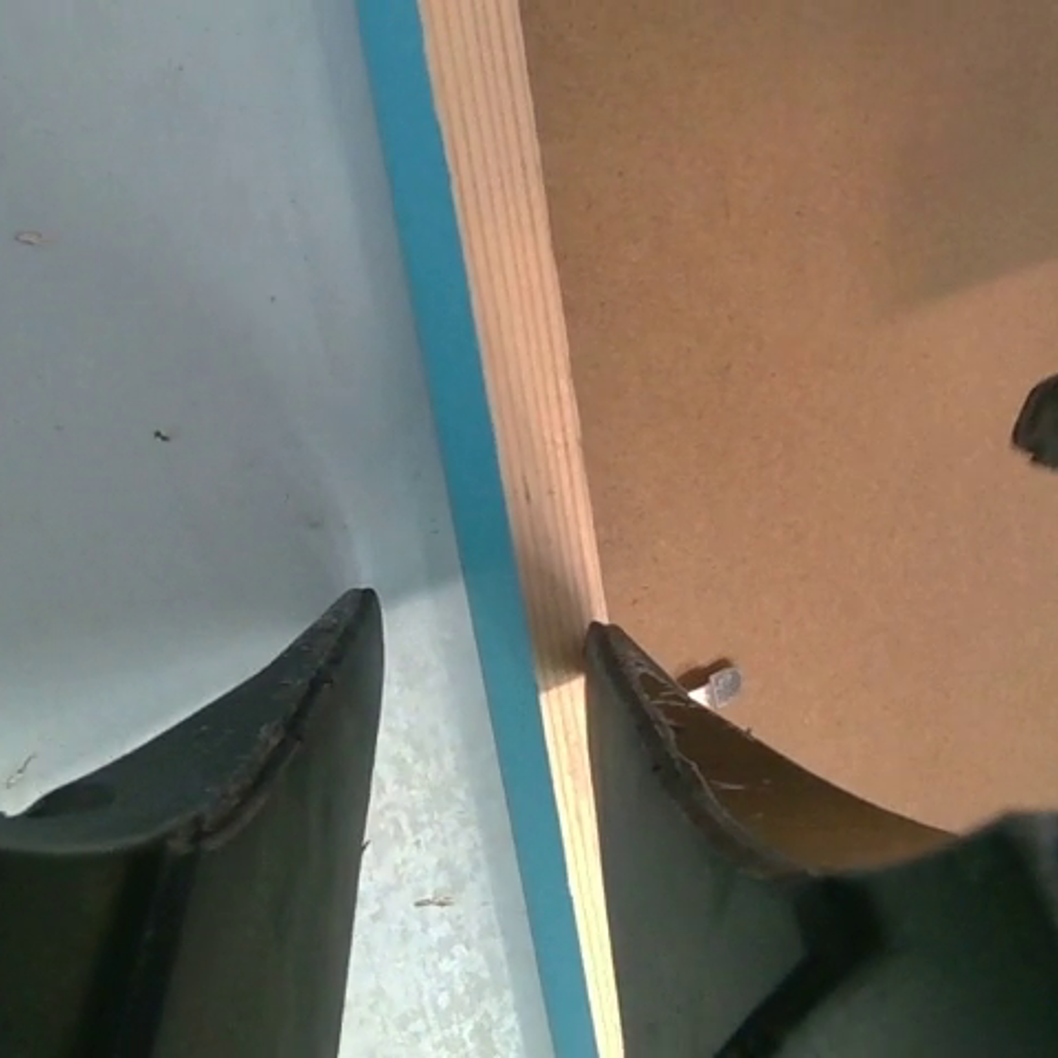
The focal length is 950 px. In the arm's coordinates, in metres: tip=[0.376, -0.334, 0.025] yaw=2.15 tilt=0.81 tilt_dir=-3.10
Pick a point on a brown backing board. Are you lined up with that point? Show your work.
Brown backing board: at (900, 197)
Going straight down, the gripper lands at: (439, 621)
Offset right in the image ≈ 0.094 m
Offset up in the image ≈ 0.074 m
Image right, in the arm's axes = (cos(yaw), sin(yaw)) = (cos(2.15), sin(2.15)) = (-0.547, 0.837)
Image up, in the arm's axes = (-sin(yaw), cos(yaw)) = (-0.837, -0.547)
Move = offset right × image right + offset up × image up = 0.094 × (-0.547, 0.837) + 0.074 × (-0.837, -0.547) = (-0.113, 0.038) m
Goal = tip + move = (0.376, -0.334) + (-0.113, 0.038) = (0.263, -0.296) m
Length of the move = √((-0.113)² + 0.038²) = 0.119 m
Lined up (within 0.02 m)? 0.119 ≥ 0.02, so no
